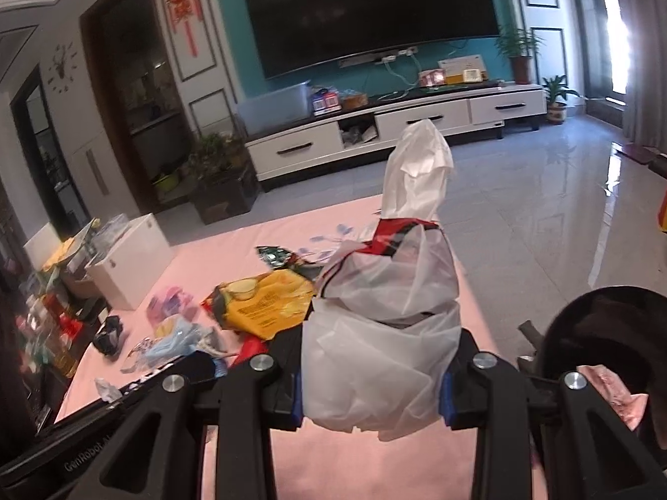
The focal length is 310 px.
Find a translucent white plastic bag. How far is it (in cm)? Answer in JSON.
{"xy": [385, 326], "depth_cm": 7.5}
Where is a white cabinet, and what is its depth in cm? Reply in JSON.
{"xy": [130, 261], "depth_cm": 46.8}
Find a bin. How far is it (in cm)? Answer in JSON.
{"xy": [631, 316], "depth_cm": 26.8}
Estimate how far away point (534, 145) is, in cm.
177.3
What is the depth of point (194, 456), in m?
0.047
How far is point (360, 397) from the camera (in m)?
0.069
